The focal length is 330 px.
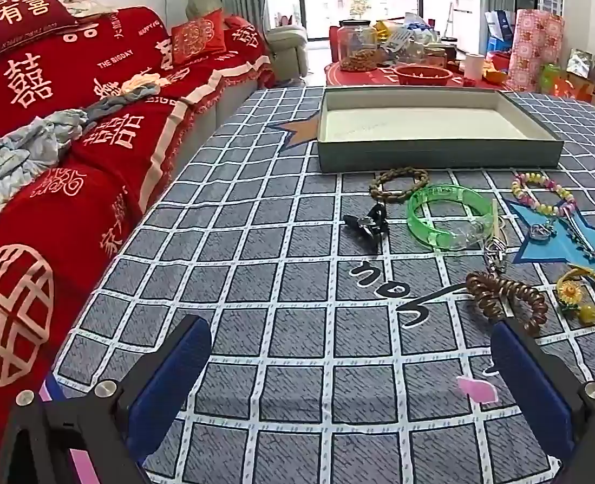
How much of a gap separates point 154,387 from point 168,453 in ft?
0.383

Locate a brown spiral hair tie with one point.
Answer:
[505, 298]

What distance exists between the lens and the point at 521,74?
1.970 m

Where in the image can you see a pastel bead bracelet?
(543, 193)

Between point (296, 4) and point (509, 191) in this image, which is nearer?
point (509, 191)

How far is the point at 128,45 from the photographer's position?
1567 mm

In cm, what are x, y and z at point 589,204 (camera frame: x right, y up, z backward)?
(29.9, 3.5, -24.6)

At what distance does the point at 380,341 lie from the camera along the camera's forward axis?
19.0cm

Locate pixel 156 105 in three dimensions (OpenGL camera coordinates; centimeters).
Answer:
(-54.9, 49.5, -110.5)

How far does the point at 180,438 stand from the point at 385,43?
157.7 cm

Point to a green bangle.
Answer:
(446, 209)

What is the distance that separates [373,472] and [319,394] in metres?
0.053

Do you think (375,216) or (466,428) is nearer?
(466,428)

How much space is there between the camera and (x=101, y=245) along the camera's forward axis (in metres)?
0.759

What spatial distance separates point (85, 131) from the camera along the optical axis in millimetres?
981

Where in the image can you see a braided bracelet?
(398,179)

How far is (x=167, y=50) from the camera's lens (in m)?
1.889

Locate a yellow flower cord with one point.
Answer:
[584,293]

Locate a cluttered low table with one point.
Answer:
(400, 63)

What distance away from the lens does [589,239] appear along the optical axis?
0.696 feet

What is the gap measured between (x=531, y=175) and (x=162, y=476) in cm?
40.3

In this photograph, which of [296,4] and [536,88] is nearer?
[536,88]

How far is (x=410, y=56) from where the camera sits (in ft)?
3.864
